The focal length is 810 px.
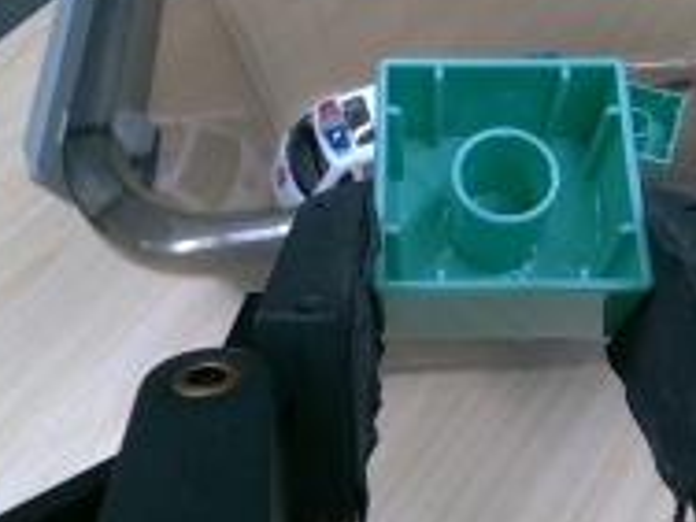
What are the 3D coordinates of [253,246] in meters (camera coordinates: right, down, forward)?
(-0.019, -0.003, 0.166)

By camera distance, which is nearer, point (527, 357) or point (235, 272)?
point (235, 272)

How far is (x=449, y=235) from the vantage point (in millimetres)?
110

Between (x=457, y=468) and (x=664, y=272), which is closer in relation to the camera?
(x=664, y=272)

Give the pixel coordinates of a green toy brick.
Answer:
(509, 179)

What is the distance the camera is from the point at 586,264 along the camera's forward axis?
10.8cm

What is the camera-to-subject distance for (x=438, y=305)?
9.6cm

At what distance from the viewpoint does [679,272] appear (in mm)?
83

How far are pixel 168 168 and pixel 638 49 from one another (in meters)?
0.217

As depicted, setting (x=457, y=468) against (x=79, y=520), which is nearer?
(x=79, y=520)

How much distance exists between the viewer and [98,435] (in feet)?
0.957

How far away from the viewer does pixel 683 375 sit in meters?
0.081

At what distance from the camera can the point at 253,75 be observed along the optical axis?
301 mm

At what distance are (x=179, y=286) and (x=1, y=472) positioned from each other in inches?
3.36

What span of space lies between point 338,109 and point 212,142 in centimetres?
5.3

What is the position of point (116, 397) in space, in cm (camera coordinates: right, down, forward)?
(-8.0, 4.8, 29.7)

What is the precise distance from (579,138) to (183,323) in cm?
21.0

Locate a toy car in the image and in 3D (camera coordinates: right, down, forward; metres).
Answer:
[323,138], at (-0.008, -0.044, 0.286)

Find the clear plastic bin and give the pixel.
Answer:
(109,9)

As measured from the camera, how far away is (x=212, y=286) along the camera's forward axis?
312 millimetres
